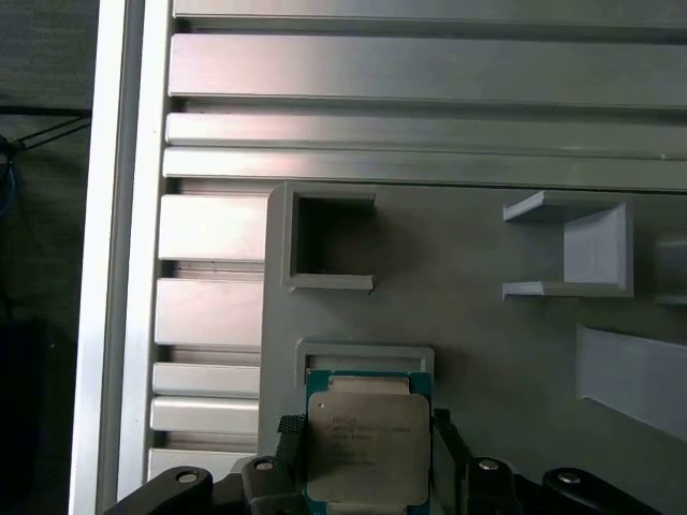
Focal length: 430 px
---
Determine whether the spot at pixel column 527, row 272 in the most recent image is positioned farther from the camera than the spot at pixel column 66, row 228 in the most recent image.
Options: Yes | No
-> No
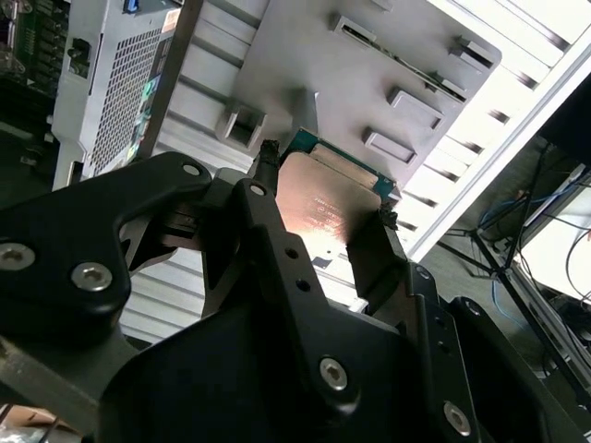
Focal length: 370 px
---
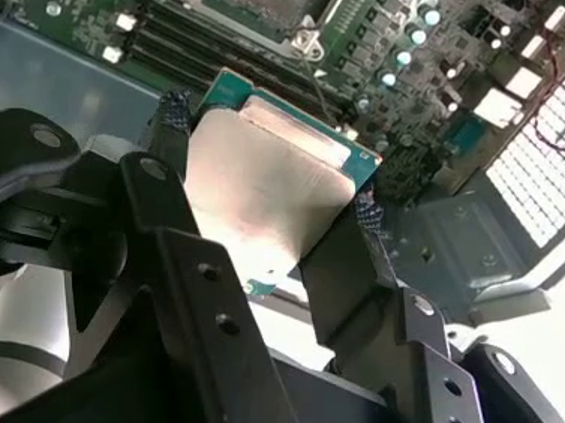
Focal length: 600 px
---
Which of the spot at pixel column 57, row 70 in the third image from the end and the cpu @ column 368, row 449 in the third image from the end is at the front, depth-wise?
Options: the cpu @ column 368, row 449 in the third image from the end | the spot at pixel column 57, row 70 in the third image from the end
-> the cpu @ column 368, row 449 in the third image from the end
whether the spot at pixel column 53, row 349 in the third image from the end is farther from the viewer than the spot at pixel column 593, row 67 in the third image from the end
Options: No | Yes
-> Yes
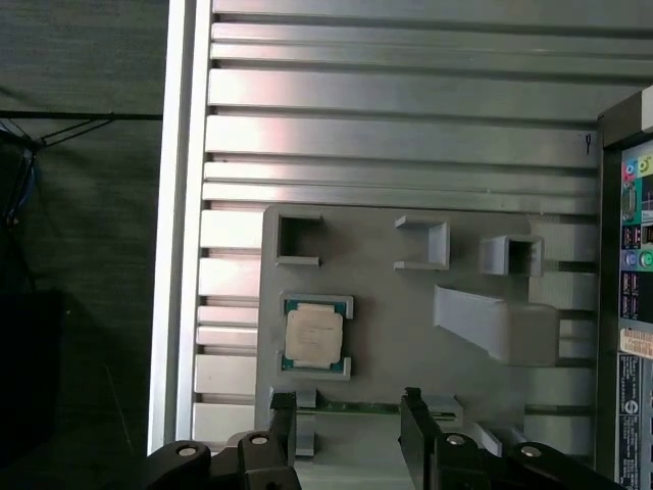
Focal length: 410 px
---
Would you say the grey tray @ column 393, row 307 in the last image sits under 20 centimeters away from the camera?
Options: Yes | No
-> No
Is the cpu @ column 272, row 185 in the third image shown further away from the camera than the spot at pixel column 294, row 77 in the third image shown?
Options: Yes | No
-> No
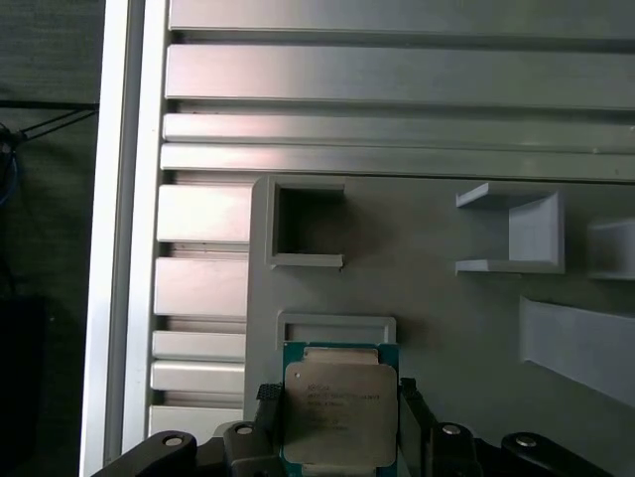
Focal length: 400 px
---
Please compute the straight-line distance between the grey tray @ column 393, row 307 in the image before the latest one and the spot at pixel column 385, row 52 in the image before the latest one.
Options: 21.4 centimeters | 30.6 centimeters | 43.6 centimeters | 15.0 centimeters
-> 21.4 centimeters
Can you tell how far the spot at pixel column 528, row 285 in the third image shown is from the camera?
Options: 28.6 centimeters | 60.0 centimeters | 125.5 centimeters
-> 28.6 centimeters
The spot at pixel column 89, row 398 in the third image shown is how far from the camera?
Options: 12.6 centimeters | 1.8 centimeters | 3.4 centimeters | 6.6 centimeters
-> 6.6 centimeters
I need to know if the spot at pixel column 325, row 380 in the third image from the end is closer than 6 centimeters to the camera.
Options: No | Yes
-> No
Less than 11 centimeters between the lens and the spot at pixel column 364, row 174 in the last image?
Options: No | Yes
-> No
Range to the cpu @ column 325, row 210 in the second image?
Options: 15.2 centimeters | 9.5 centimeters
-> 15.2 centimeters
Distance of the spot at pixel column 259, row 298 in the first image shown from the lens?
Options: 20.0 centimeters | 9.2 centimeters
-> 20.0 centimeters
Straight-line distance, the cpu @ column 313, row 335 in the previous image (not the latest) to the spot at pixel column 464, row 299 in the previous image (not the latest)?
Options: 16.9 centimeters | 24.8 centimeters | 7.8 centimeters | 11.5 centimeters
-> 11.5 centimeters
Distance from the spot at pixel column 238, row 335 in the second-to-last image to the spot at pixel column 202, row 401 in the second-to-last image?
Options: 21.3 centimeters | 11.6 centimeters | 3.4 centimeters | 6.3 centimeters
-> 6.3 centimeters
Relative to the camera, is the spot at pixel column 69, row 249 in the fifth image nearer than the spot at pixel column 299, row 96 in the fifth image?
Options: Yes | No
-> No
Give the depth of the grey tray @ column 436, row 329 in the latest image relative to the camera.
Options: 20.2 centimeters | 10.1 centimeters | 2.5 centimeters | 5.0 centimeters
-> 20.2 centimeters
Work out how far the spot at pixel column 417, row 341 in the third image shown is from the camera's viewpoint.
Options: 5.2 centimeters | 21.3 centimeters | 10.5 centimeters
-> 10.5 centimeters
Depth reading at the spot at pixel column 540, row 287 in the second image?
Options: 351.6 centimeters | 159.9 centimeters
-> 159.9 centimeters
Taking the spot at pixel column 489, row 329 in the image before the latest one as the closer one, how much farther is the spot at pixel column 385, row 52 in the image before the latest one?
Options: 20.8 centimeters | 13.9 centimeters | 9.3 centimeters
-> 13.9 centimeters
